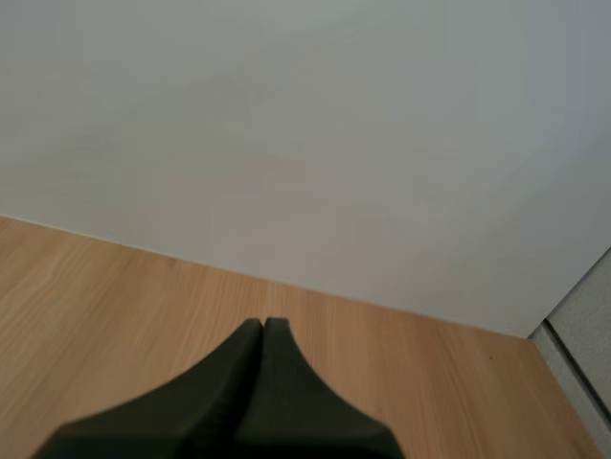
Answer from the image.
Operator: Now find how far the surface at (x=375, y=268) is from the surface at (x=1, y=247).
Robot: 18.1 in
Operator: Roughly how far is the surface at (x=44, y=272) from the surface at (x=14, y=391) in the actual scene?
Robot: 5.8 in
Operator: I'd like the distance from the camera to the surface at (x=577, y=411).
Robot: 18.6 in
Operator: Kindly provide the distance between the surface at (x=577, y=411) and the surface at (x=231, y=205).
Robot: 20.3 in
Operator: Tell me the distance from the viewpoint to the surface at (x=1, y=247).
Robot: 17.2 in
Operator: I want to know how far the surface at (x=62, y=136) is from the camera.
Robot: 16.2 in
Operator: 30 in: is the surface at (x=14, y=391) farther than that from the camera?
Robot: no
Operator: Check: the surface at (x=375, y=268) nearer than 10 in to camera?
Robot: no
